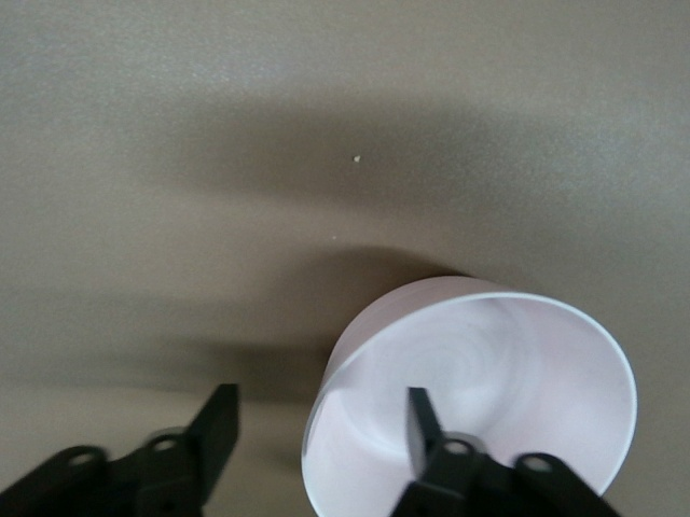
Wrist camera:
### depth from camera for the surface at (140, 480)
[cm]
9.7 centimetres or so.

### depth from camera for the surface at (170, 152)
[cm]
14.4 centimetres or so.

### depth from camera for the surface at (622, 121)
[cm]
15.9 centimetres or so.

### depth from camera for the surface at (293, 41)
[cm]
13.8 centimetres or so.

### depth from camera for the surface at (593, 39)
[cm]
14.9 centimetres or so.

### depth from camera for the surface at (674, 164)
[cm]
16.7 centimetres or so.

